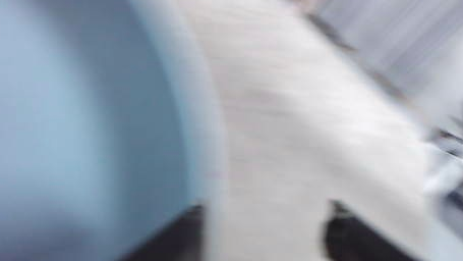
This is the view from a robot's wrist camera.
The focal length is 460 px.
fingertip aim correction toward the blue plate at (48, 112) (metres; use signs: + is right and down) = -0.093, -0.007
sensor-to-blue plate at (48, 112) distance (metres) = 0.194
